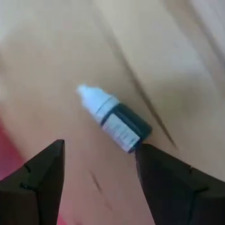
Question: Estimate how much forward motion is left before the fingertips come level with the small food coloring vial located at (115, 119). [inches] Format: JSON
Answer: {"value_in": 0.2}

